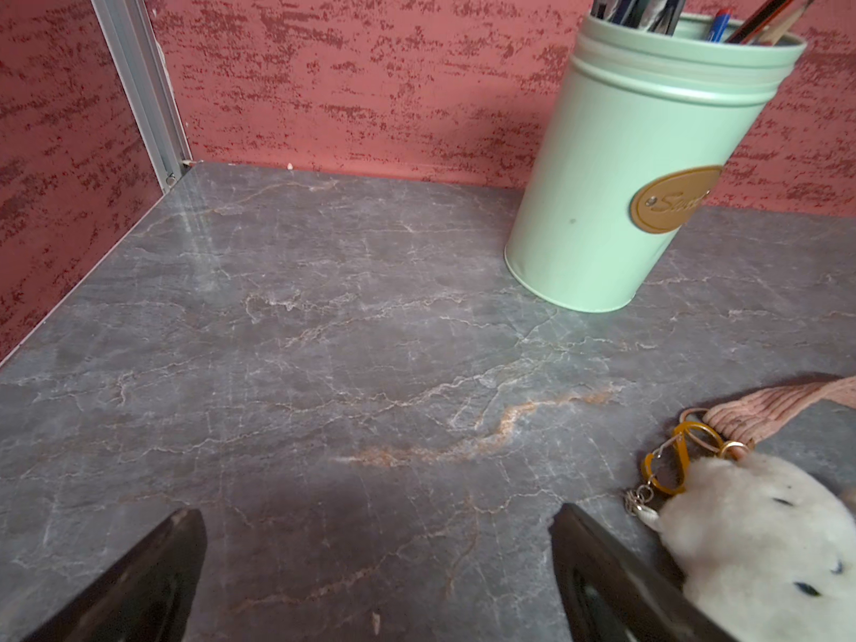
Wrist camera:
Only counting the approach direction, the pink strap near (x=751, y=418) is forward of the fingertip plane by 10.2 centimeters.
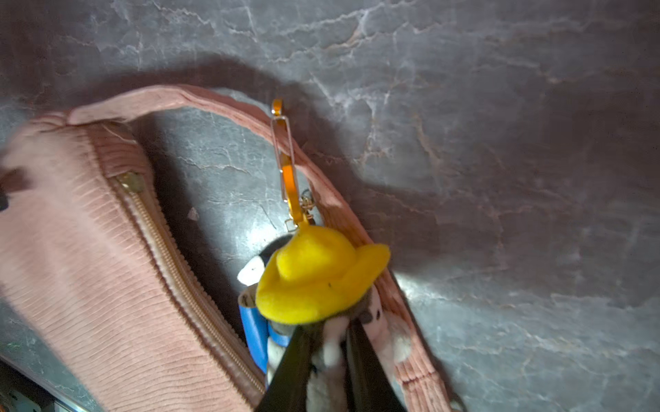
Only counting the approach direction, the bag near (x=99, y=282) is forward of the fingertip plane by 3.9 centimeters.
